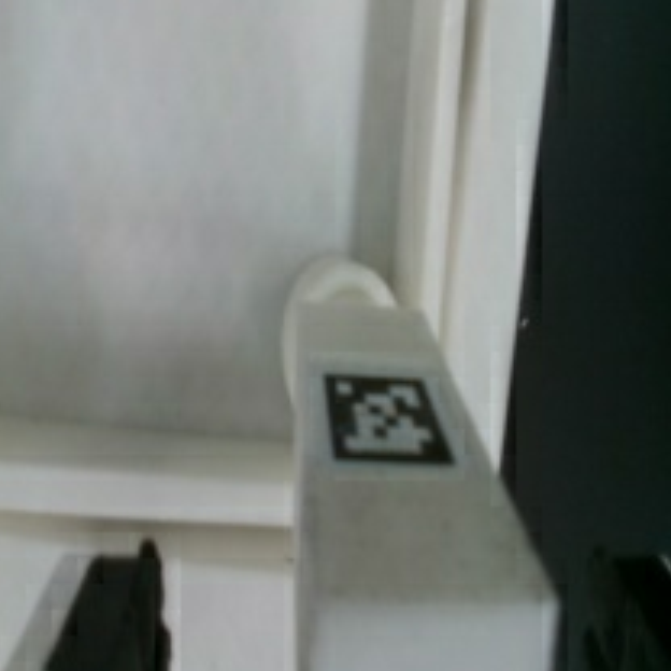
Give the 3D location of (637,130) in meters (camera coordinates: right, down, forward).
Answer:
(0.110, -0.042, 0.185)

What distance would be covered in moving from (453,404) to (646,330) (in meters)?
0.141

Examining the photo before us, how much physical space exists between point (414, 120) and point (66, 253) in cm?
10.6

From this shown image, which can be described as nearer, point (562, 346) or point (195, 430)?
point (195, 430)

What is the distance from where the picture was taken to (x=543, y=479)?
0.190 meters

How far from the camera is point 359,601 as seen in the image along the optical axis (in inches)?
2.39

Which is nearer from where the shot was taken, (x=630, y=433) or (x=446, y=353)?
(x=446, y=353)

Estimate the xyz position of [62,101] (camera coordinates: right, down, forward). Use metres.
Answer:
(-0.075, -0.036, 0.142)

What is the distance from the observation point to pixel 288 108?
6.11 inches

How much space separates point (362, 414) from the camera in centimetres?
8.9

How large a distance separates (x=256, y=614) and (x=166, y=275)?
6.1 cm

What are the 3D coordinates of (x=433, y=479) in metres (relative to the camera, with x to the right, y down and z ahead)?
(0.015, 0.012, 0.078)

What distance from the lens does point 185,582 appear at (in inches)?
5.23

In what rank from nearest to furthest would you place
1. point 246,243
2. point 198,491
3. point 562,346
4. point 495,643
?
point 495,643, point 198,491, point 246,243, point 562,346

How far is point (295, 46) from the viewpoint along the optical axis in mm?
154

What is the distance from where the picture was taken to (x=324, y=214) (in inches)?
6.32

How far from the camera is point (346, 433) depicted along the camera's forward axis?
0.085 metres

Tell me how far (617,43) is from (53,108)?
18.4 centimetres

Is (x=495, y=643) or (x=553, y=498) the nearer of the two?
(x=495, y=643)

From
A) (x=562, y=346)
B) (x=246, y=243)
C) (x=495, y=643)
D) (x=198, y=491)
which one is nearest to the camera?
(x=495, y=643)

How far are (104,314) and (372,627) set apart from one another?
0.380ft

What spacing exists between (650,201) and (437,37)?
10.1cm

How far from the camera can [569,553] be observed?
19.6cm
